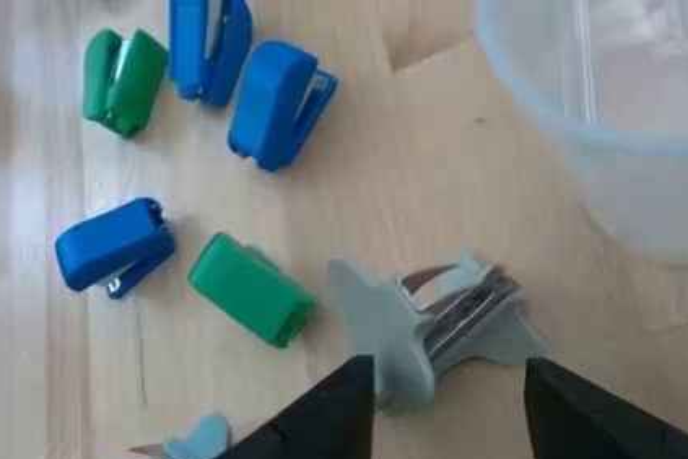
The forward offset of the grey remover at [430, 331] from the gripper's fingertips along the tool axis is 2.9cm.
